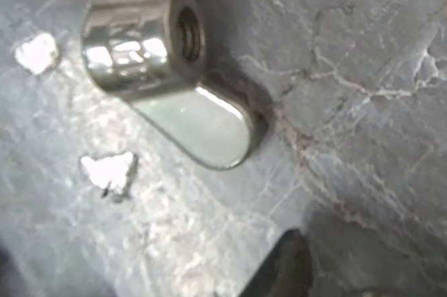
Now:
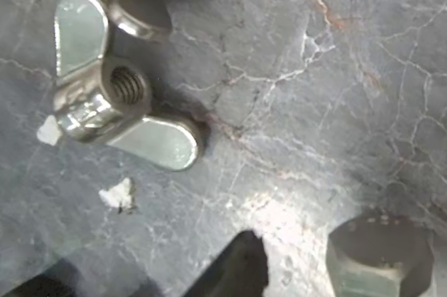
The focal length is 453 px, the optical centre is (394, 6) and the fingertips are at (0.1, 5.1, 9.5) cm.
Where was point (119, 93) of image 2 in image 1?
[180, 42]
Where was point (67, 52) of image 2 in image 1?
out of view
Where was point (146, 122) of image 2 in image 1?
[198, 93]
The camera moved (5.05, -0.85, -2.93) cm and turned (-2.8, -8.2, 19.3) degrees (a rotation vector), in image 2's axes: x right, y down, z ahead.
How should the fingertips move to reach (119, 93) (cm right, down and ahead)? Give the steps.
In image 1: (180, 42)
Lens distortion: small
Without the rotation = (180, 42) rotated by (2.8, 8.2, -19.3) degrees = (273, 73)
Shift in x = 273 - 119 = 154 px
Pixels from centre = 273 - 394 = -121 px
Depth = (focal length · move right - pixels from centre · move ahead) / shift = (453 · 5.05 - (-121) · (-2.93)) / 154 = (2287.65 - 354.53) / 154 = 1933.12 / 154 = 12.6 cm
Right of the camera = (x - centre x) · depth / focal length = (119 - 394) · 12.6 / 453 = -7.6 cm
Down from the camera = (y - centre y) · depth / focal length = (93 - 6) · 12.6 / 453 = 2.4 cm
Offset = (right, down, depth) - fingertips = (-7.6, 2.4, 12.6) - (0.1, 5.1, 9.5) = (-7.7, -2.7, 3.1) cm
If I closed now, would that point be between the fingertips? no
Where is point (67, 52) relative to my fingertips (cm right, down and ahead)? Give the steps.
In image 1: out of view, so can't triangulate
Estimated depth ≈ 12.5 cm
Right of the camera = (x - centre x) · depth / focal length = (67 - 394) · 12.5 / 453 = -9.0 cm
Down from the camera = (y - centre y) · depth / focal length = (52 - 6) · 12.5 / 453 = 1.3 cm
Offset = (right, down, depth) - fingertips = (-9.0, 1.3, 12.5) - (0.1, 5.1, 9.5) = (-9.1, -3.8, 3.0) cm
If I closed now, would that point be between the fingertips? no
